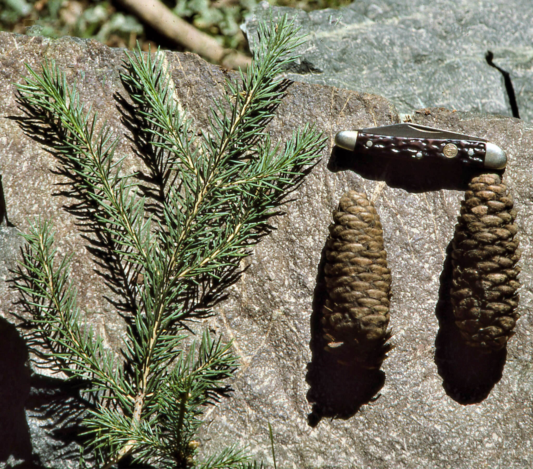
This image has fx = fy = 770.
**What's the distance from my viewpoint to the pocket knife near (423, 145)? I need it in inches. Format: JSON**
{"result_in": 16.5}

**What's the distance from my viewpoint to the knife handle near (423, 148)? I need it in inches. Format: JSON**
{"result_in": 16.5}

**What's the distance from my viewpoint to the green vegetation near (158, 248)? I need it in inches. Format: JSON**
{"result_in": 15.4}

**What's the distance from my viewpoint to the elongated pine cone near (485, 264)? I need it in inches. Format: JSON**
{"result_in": 15.7}

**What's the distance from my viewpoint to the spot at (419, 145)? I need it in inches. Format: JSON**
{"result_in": 16.5}

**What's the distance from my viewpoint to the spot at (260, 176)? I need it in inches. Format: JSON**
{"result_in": 15.7}

